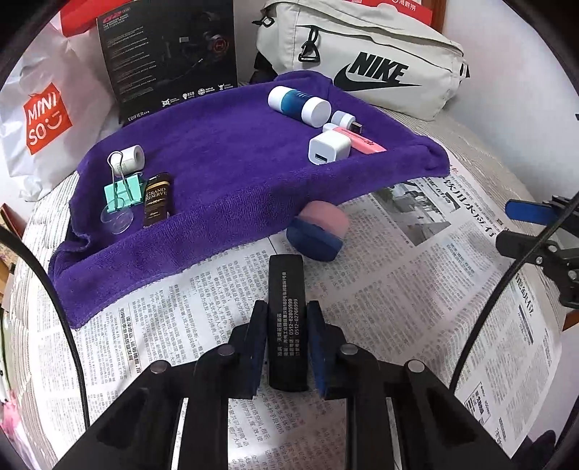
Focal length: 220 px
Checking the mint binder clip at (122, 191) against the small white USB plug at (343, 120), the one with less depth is the mint binder clip.
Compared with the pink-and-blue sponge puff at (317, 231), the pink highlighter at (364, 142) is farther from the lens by six centimetres.
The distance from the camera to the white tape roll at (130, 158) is seventeen centimetres.
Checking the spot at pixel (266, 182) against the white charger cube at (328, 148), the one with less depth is the spot at pixel (266, 182).
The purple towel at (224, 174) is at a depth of eighteen centimetres.
